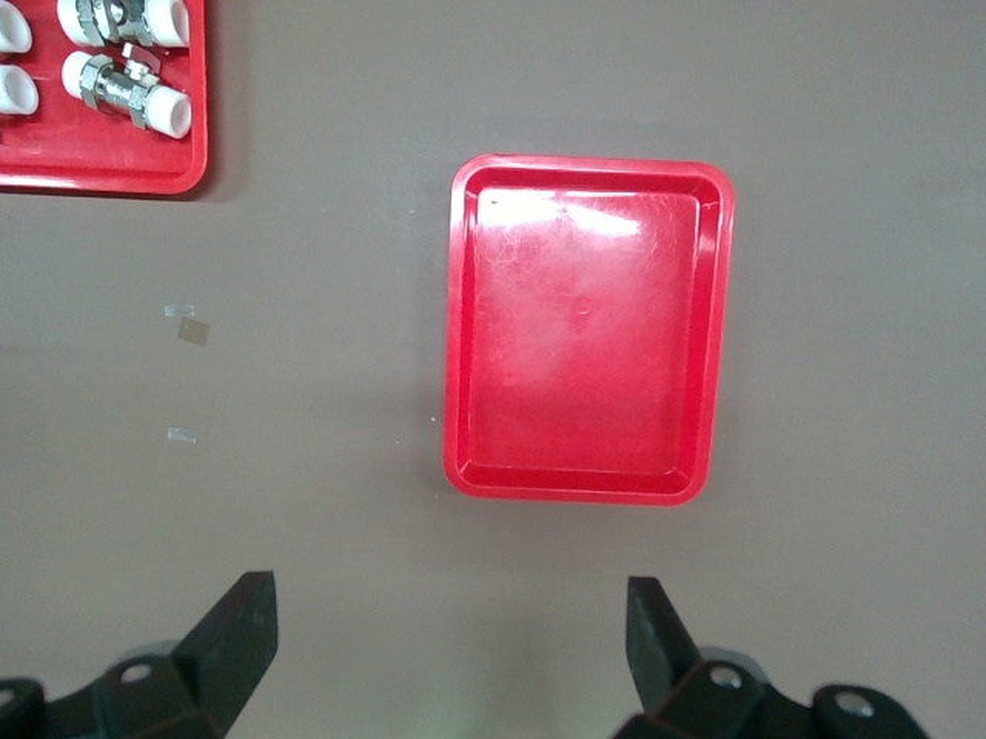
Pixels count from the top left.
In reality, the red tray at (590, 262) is 26 cm wide.
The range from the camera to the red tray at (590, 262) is 59 cm.
